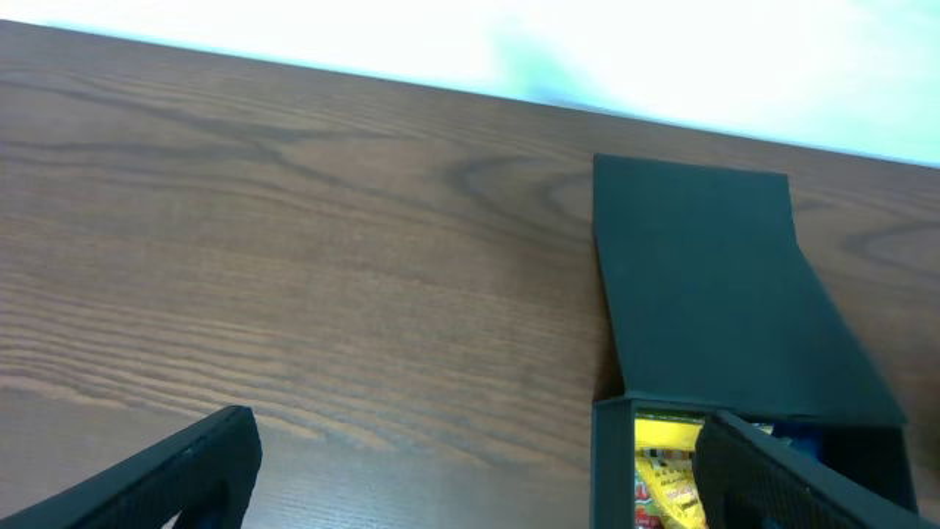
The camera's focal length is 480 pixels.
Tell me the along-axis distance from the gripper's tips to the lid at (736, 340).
Still 0.236 m.
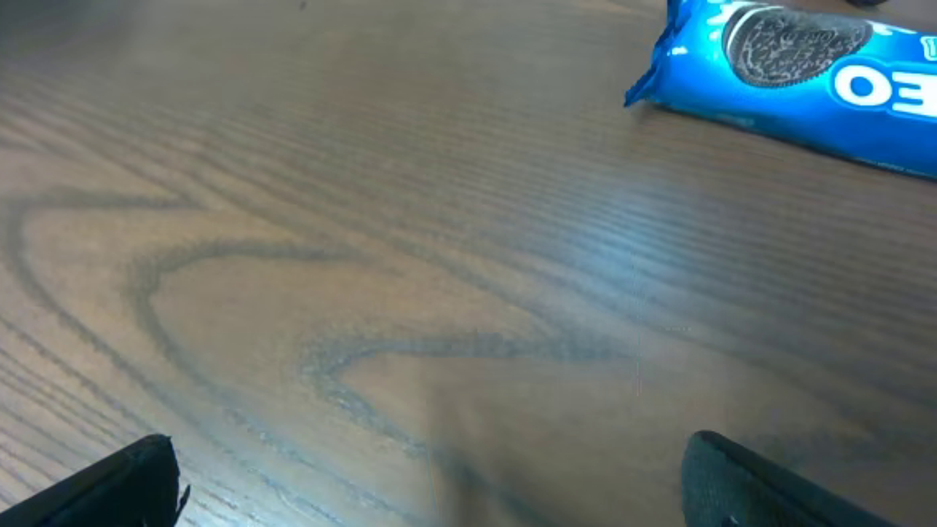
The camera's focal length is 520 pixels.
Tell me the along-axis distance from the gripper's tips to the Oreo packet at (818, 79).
Still 0.128 m.
